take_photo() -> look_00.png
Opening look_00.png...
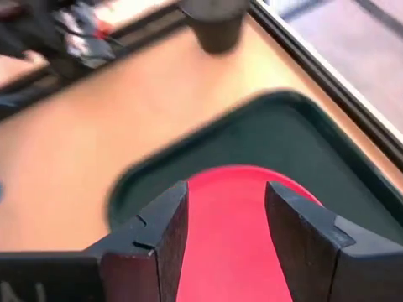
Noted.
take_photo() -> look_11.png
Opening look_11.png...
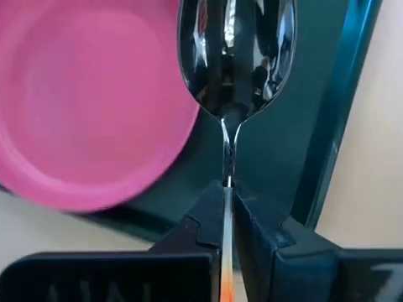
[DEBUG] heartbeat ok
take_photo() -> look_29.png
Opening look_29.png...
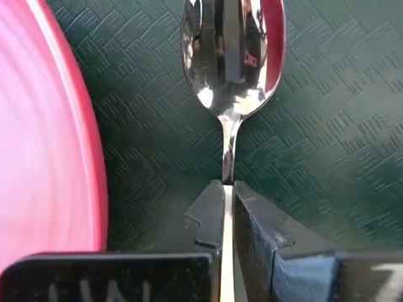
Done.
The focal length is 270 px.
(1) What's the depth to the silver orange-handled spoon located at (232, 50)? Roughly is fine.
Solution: 94 mm
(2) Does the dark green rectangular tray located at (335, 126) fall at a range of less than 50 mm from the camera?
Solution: No
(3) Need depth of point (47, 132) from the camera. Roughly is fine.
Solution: 124 mm
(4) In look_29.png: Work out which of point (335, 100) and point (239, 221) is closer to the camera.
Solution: Point (239, 221)
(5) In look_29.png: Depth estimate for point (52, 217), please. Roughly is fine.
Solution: 131 mm
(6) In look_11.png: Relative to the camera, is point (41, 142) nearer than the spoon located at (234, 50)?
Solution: No
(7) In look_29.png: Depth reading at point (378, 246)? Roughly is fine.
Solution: 109 mm
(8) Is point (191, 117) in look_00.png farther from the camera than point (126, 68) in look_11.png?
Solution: Yes
